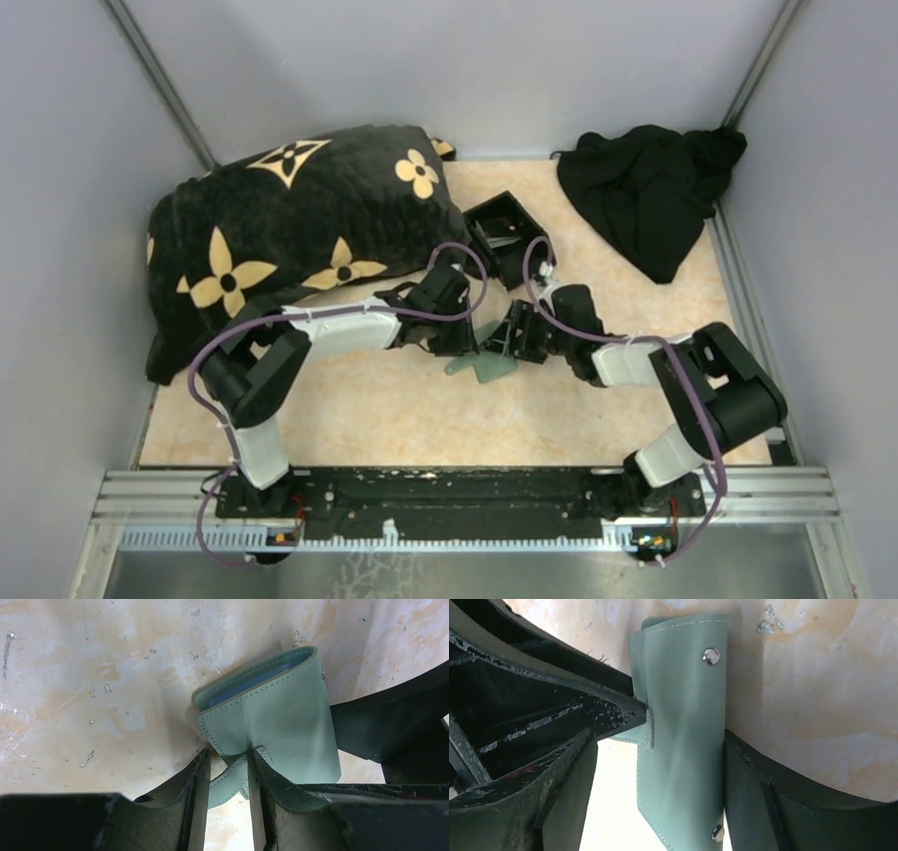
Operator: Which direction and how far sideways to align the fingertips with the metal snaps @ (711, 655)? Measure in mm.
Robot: Right 21 millimeters
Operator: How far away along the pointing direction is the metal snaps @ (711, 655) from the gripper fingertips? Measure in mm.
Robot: 6 millimeters
